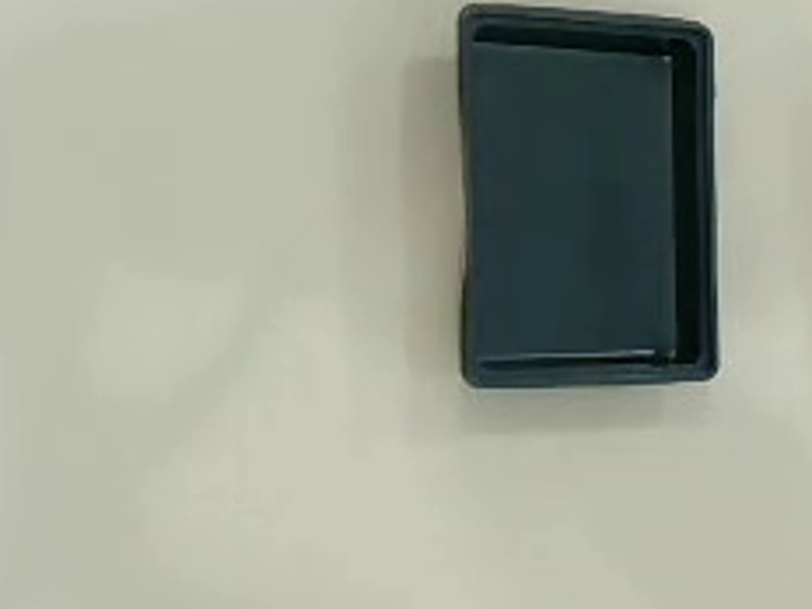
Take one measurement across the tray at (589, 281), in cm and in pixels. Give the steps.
Physical size ~ 12.9 cm
Edge pixels: (468, 198), (713, 195)
Size in pixels = sqrt((713 - 468)**2 + (198 - 195)**2) = 245 px
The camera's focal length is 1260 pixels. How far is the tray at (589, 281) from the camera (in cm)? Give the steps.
Depth = focal length * physical size / size in pixels = 1260 * 12.9 / 245 = 66.3 cm
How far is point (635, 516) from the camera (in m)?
0.674
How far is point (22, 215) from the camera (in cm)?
55.7
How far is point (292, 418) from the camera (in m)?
0.607
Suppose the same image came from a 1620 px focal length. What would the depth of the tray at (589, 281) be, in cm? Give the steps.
Depth = focal length * physical size / size in pixels = 1620 * 12.9 / 245 = 85.3 cm
